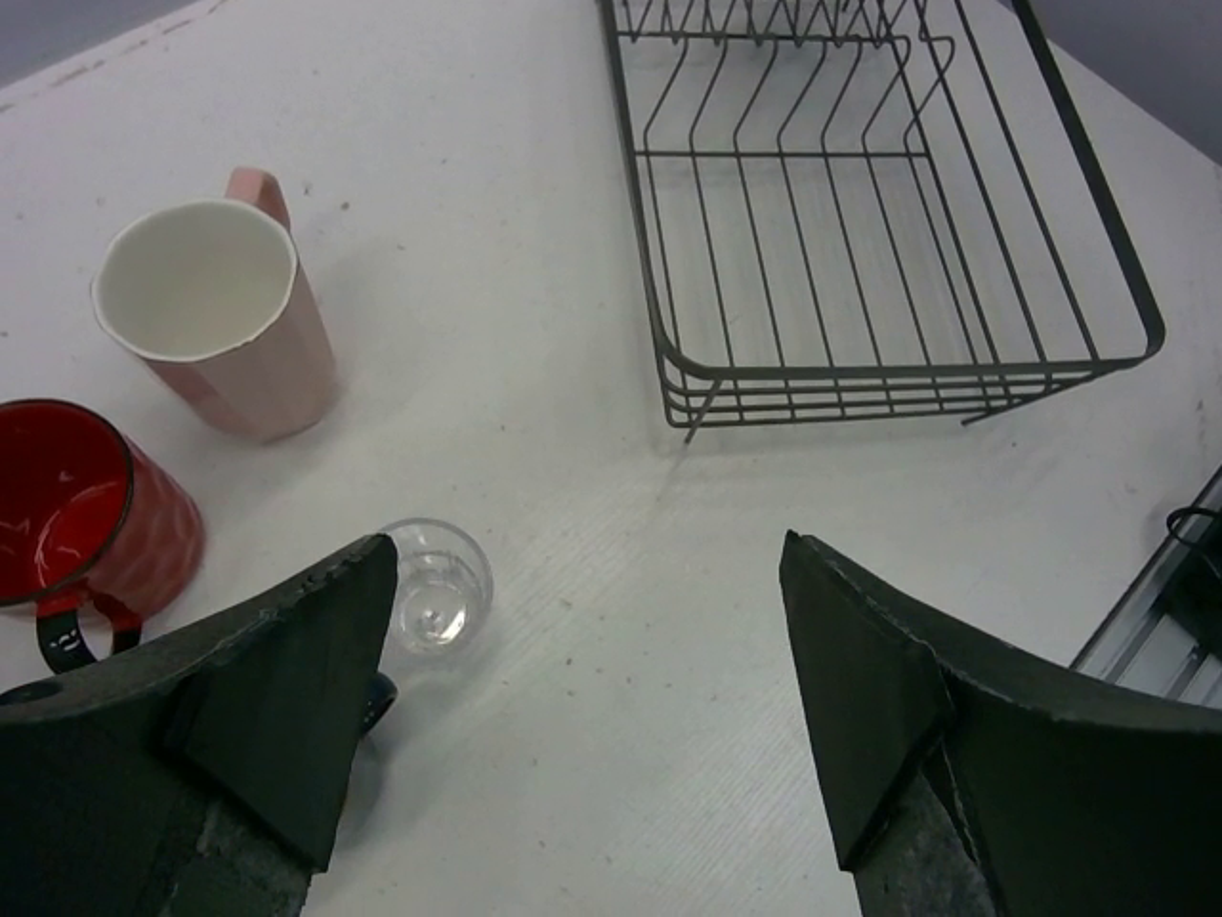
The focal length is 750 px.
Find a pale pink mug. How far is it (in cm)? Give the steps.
Location: (201, 287)
Edges: (174, 207), (246, 436)
Size in the image = sqrt((246 - 174)^2 + (436 - 207)^2) = 240 px
Physical size: about 10.9 cm
Depth = focal length * physical size / size in the image = 750 * 10.9 / 240 = 34.1 cm
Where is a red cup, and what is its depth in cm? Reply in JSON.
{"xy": [65, 495], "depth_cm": 36.2}
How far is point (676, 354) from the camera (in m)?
0.321
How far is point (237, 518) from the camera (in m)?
0.385
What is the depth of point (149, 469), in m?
0.326
